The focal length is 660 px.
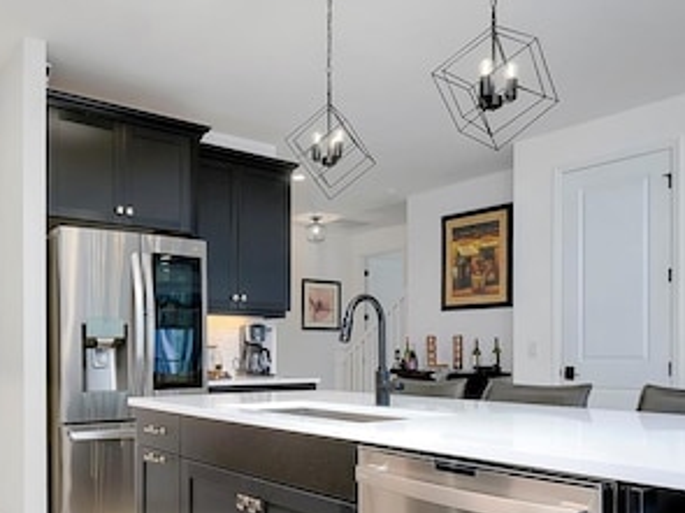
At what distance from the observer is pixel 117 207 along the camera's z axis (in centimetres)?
400

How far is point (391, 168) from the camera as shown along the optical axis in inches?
247

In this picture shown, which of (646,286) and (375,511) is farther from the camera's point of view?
(646,286)

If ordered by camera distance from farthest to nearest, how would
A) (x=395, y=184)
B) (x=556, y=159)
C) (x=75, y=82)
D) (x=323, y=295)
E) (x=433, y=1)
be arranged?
(x=323, y=295), (x=395, y=184), (x=556, y=159), (x=75, y=82), (x=433, y=1)

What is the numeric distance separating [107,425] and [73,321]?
63cm

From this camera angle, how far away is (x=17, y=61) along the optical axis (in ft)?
12.2

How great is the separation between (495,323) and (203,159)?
3.10 m

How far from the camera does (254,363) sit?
17.8 ft

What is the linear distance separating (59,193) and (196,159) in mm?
1061

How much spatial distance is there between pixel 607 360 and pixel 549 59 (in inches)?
83.3

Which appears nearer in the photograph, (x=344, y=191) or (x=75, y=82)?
(x=75, y=82)

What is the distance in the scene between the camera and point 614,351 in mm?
4906

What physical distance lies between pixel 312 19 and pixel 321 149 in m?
0.87

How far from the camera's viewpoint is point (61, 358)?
3483 millimetres

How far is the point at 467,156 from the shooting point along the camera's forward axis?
6037 millimetres

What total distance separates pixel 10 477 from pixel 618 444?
131 inches

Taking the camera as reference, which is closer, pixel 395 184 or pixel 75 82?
pixel 75 82

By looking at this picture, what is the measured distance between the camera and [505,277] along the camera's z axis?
6257mm

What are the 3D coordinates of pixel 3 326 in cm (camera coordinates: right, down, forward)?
(-202, 41, 370)

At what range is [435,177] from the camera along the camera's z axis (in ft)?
21.8

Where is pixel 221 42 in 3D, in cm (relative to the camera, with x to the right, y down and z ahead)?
(-69, -117, 382)

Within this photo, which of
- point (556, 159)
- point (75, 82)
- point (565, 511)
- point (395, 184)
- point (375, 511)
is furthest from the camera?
point (395, 184)

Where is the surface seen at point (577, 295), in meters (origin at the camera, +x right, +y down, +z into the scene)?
(1.69, 0.32, 5.18)
